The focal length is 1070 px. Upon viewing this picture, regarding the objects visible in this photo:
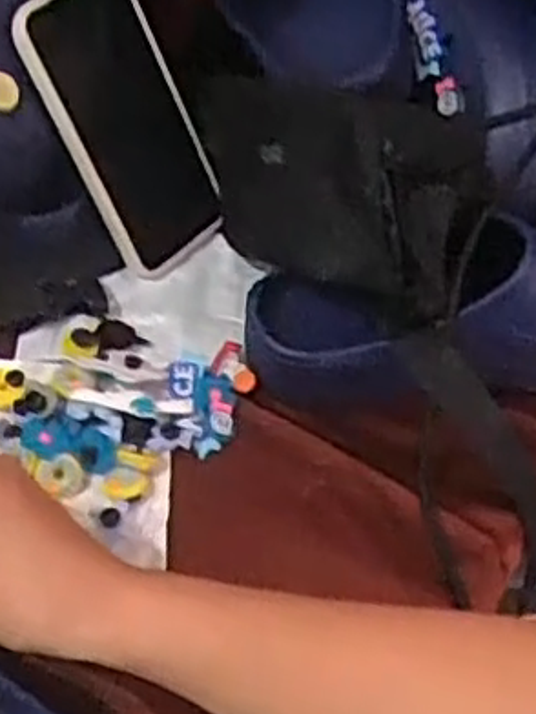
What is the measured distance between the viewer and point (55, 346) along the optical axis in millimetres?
624

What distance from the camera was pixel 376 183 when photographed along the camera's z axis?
0.578m

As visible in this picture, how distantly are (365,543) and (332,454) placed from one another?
0.060m

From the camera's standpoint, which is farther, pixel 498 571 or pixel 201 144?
pixel 201 144

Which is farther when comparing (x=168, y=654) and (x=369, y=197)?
(x=369, y=197)

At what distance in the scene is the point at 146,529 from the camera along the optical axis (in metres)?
0.539

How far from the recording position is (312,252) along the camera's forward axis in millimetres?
597

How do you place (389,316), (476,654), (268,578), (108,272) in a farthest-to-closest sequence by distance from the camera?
(108,272) > (389,316) > (268,578) > (476,654)

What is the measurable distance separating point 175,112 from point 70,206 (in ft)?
0.309

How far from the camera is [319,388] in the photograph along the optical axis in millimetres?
587

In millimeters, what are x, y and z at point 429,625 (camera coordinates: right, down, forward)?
(64, 106, 419)

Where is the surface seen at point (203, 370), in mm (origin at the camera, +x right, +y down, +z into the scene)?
(-36, 8, 602)

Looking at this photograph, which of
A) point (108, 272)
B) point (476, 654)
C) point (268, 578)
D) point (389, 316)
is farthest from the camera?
point (108, 272)

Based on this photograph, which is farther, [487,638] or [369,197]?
[369,197]

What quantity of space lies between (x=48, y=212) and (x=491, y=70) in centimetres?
28.1

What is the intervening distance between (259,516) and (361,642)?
15.0 centimetres

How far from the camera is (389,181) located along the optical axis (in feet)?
1.894

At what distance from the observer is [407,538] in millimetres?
544

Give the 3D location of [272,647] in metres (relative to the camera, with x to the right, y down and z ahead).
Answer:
(0.002, 0.112, 0.407)

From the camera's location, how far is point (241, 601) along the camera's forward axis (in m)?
0.423

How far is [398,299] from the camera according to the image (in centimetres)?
57.9

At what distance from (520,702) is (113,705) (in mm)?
183

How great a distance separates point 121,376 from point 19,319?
9.2 centimetres
